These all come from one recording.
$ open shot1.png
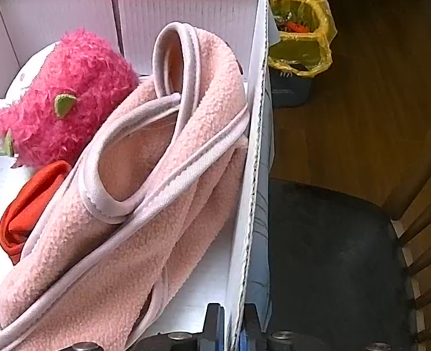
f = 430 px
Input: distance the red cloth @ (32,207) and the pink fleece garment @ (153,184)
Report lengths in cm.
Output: 8.1 centimeters
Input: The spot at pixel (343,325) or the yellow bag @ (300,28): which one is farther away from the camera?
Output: Farther: the yellow bag @ (300,28)
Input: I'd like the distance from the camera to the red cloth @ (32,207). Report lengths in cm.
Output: Depth: 21.6 centimeters.
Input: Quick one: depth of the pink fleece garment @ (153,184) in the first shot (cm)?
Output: Depth: 18.1 centimeters.
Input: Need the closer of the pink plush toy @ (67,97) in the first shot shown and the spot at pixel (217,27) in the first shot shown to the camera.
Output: It's the pink plush toy @ (67,97) in the first shot shown.
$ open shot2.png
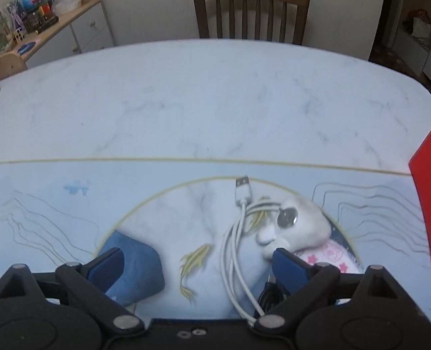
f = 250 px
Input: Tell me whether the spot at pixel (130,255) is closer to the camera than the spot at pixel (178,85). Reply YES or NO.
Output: YES
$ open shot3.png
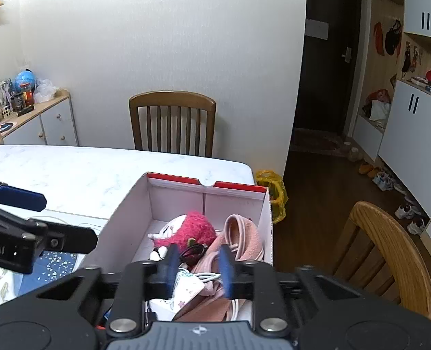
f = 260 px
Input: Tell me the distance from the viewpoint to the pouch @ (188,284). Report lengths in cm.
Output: Roughly 26.9 centimeters from the viewpoint.
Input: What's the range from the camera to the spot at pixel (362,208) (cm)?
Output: Roughly 54.1 centimeters.
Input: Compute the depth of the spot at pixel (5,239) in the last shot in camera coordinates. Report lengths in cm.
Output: That's 9.7 centimeters.
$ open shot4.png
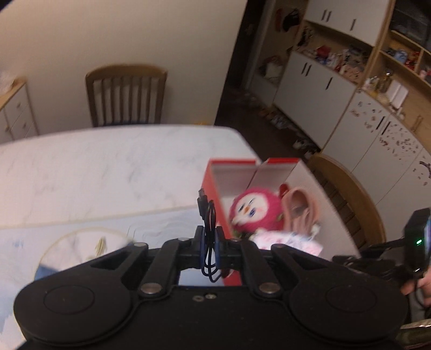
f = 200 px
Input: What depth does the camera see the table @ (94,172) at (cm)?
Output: The depth is 40.0 centimeters.
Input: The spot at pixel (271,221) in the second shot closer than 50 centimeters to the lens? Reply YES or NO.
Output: YES
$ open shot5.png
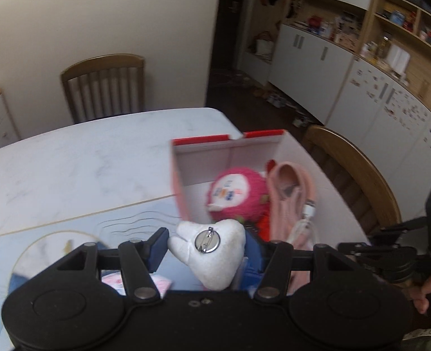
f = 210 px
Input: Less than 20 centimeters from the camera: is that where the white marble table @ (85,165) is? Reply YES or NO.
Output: NO
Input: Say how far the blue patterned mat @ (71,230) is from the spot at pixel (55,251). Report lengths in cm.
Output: About 4.8 centimeters.
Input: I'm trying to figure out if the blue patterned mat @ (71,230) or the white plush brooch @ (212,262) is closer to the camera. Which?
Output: The white plush brooch, by the look of it.
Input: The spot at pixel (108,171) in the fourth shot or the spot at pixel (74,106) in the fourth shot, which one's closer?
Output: The spot at pixel (108,171) in the fourth shot is in front.
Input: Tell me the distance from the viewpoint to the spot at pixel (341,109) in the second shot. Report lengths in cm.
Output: 30.3 centimeters or so.
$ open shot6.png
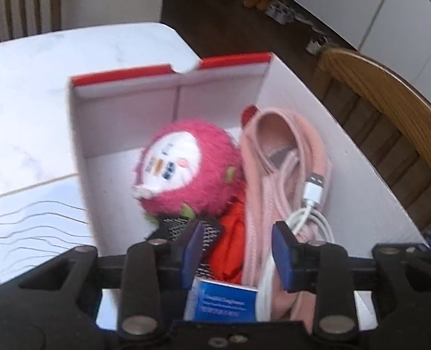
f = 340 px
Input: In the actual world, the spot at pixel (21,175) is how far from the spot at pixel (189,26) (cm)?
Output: I get 189.2 centimeters.
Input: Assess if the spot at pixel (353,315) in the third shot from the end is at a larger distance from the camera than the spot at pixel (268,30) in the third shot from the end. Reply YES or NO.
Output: NO
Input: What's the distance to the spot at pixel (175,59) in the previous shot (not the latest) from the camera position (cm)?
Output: It's 107.4 centimeters away.
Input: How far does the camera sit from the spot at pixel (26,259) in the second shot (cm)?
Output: Maybe 19.1 centimeters.
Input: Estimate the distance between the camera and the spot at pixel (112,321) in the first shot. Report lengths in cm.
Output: Roughly 18.7 centimeters.
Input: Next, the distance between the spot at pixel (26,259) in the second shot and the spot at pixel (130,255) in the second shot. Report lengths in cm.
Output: 12.5 centimeters
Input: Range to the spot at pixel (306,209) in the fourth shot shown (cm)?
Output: Close to 34.3 centimeters.
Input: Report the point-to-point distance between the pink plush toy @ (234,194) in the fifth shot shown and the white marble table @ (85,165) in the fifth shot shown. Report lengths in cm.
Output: About 31.5 centimeters apart.
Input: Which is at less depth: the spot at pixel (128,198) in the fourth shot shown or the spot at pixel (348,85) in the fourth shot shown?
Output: Pretty sure it's the spot at pixel (128,198) in the fourth shot shown.
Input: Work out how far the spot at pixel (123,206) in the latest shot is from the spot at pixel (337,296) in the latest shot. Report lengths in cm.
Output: Estimated: 26.8 centimeters.
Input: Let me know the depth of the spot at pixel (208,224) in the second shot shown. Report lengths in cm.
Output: Estimated at 21.4 centimeters.
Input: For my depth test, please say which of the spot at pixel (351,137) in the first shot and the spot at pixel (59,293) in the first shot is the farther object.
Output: The spot at pixel (351,137) in the first shot, I'd say.
